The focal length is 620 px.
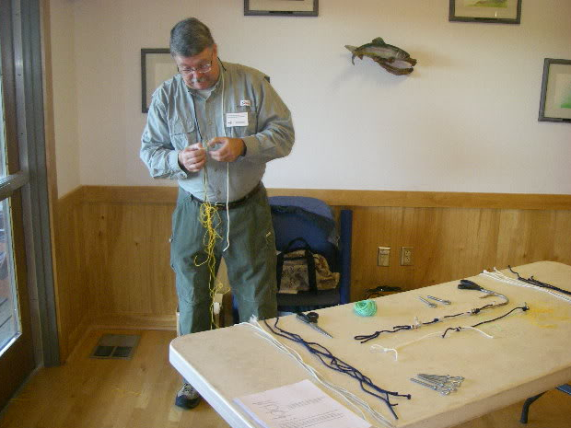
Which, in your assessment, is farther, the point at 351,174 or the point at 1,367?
the point at 351,174

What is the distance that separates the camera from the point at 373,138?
3.29 m

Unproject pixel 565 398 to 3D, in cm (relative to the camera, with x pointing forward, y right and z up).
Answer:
(280, 127, -84)

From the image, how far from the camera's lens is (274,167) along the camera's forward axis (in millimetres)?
3309

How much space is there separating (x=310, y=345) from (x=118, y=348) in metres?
1.86

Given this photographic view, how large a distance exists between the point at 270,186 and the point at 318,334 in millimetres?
1710

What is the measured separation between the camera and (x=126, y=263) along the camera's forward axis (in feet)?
11.2

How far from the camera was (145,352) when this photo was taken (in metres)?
3.15

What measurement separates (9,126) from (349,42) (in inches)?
66.0

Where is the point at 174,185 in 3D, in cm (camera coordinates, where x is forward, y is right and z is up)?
(330, -59, 15)

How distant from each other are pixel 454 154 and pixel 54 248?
2.09 metres

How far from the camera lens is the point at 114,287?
342 cm

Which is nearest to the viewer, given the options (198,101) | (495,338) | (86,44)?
(495,338)

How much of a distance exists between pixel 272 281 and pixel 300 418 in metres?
1.25

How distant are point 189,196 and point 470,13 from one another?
1791mm

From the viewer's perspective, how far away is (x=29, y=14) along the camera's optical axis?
103 inches

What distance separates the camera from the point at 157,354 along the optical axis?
3.13m

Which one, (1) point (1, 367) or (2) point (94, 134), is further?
(2) point (94, 134)

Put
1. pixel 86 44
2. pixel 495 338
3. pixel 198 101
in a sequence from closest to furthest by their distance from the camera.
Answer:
pixel 495 338
pixel 198 101
pixel 86 44

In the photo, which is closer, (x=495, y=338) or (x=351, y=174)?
(x=495, y=338)

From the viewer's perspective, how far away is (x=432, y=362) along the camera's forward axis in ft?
5.14

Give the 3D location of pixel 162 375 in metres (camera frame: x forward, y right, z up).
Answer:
(2.91, -0.58, -0.76)

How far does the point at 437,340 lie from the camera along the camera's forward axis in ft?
5.56
